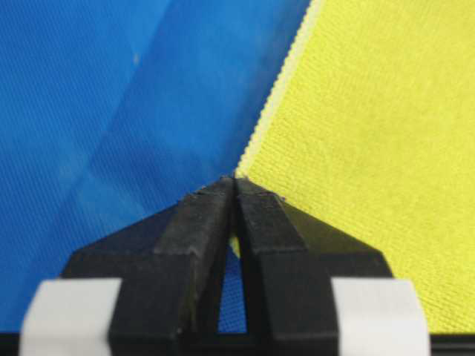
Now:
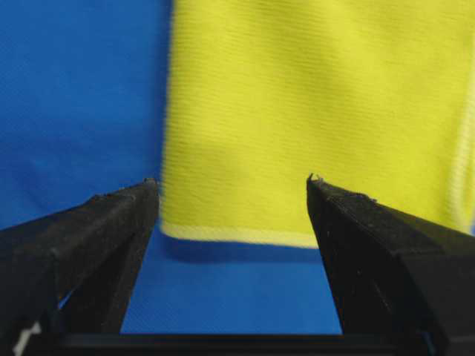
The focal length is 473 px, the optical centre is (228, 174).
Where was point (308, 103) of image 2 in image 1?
out of view
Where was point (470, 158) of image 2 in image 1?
out of view
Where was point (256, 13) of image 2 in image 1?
out of view
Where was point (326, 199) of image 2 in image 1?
on the gripper
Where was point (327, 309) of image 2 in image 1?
out of view
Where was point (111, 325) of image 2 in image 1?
on the gripper
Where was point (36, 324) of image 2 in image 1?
on the gripper
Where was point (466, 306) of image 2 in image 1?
on the gripper
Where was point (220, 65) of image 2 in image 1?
out of view
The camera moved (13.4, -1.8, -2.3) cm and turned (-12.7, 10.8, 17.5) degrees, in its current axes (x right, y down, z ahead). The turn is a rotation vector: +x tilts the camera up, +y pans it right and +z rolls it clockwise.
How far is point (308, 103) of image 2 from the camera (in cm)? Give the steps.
Same point in image 1: out of view, so can't triangulate
Depth ≈ 19.8 cm
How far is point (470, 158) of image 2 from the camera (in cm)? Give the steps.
Same point in image 1: out of view, so can't triangulate
Depth ≈ 20.8 cm
